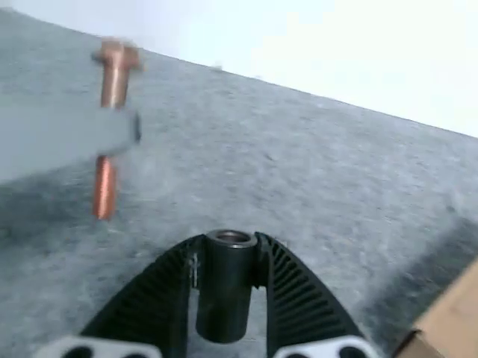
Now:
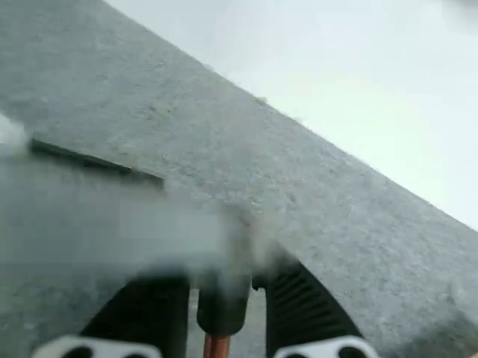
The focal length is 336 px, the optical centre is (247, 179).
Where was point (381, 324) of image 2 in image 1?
[384, 251]
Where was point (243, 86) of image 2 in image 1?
[193, 60]
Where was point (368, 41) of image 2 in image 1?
out of view
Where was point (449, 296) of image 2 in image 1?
[449, 206]
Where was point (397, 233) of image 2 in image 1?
[383, 158]
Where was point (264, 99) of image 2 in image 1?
[218, 67]
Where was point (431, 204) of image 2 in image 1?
[412, 121]
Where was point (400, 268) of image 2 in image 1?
[393, 191]
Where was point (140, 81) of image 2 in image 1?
[84, 86]
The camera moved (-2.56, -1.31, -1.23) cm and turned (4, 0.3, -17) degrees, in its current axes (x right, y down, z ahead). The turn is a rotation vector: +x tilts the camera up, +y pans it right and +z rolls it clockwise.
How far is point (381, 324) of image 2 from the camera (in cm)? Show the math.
Match in image 1: (384, 251)
Lens distortion: small
With the camera's turn undone = (384, 251) rotated by (-4, -0.3, 17) degrees = (354, 313)
Shift in x = 354 - 381 = -27 px
Pixels from centre = 354 - 247 = 107 px
Depth = (focal length * move right - pixels from centre * move ahead) / shift = (336 * (-2.56) - 107 * (-1.23)) / (-27) = (-860.16 - (-131.61)) / (-27) = -728.55 / (-27) = 27.0 cm
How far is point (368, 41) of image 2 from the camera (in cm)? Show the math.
Match in image 1: out of view, so can't triangulate
Depth by eye: about 41.0 cm
